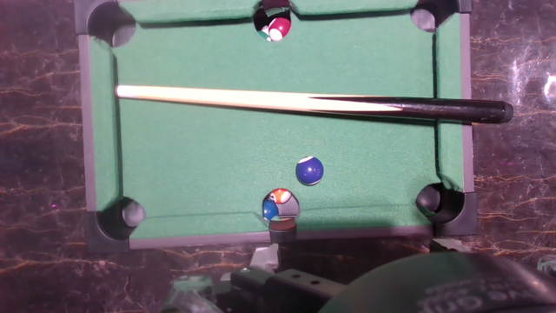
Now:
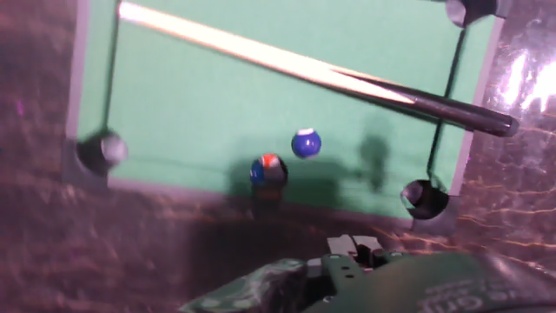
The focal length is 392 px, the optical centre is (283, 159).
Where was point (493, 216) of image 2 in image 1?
[523, 209]
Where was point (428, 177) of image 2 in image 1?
[440, 179]
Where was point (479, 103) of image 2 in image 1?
[469, 96]
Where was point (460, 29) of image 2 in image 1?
[432, 33]
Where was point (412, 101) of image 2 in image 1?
[399, 108]
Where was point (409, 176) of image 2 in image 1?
[420, 183]
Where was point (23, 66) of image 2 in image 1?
[44, 158]
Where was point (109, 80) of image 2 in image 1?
[118, 151]
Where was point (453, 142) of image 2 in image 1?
[454, 139]
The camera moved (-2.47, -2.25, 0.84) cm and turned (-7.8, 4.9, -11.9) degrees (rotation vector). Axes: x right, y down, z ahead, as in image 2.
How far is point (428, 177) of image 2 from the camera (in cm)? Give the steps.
Match in image 1: (440, 179)
Lens distortion: small
Corrected for the turn = (440, 179) rotated by (7.8, -4.9, 11.9) degrees = (400, 154)
Shift in x = 400 - 428 = -28 px
Pixels from centre = 400 - 283 = 117 px
Depth = (focal length * move right - pixels from centre * move ahead) / shift = (392 * (-2.47) - 117 * 0.84) / (-28) = (-968.24 - 98.28) / (-28) = -1066.52 / (-28) = 38.1 cm
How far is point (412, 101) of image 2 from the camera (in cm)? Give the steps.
Match in image 1: (399, 108)
Lens distortion: small
Corrected for the turn = (399, 108) rotated by (7.8, -4.9, 11.9) degrees = (379, 76)
Shift in x = 379 - 412 = -33 px
Pixels from centre = 379 - 283 = 96 px
Depth = (focal length * move right - pixels from centre * move ahead) / shift = (392 * (-2.47) - 96 * 0.84) / (-33) = (-968.24 - 80.64) / (-33) = -1048.88 / (-33) = 31.8 cm
